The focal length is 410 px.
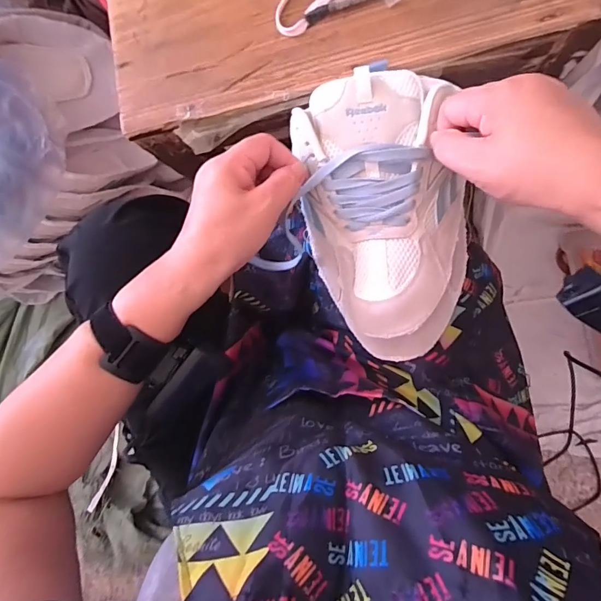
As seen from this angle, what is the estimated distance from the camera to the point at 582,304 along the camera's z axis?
26.5 centimetres

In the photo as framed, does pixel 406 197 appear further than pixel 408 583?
Yes

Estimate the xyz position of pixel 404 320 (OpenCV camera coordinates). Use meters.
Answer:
(0.081, 0.016, 0.321)

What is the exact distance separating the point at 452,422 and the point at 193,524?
0.751 ft

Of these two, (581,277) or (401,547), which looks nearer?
(401,547)

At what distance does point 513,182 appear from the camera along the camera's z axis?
25.2 cm

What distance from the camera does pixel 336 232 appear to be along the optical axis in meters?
0.353

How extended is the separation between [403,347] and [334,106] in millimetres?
203

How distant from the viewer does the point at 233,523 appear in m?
0.240

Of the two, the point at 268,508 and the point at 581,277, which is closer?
the point at 268,508

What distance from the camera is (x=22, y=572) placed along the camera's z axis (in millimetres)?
245

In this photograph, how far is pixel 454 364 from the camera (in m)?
0.372

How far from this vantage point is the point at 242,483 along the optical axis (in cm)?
26.3

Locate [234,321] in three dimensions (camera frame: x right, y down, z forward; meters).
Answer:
(-0.068, 0.022, 0.421)

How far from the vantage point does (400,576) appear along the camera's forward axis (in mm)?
207

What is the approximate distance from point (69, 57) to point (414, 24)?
0.565 meters

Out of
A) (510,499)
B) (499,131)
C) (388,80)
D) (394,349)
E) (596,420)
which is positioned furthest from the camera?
(596,420)

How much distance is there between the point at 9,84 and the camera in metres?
0.550

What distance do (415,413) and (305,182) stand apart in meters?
0.203

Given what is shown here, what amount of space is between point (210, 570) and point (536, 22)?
44.5 centimetres

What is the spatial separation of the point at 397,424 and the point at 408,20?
1.085 ft

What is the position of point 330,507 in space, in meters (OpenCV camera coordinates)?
(0.018, 0.122, 0.240)

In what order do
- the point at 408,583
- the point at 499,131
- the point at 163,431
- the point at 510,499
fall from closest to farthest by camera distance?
the point at 408,583 < the point at 510,499 < the point at 499,131 < the point at 163,431
